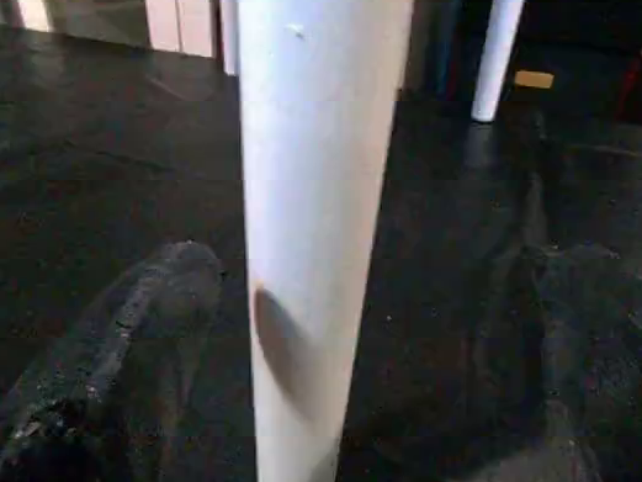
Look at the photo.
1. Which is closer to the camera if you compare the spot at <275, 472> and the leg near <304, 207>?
the leg near <304, 207>
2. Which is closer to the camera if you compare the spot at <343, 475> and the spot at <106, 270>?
the spot at <343, 475>
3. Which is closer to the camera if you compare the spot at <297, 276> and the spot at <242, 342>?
the spot at <297, 276>
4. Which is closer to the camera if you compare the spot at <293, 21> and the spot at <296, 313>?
the spot at <293, 21>
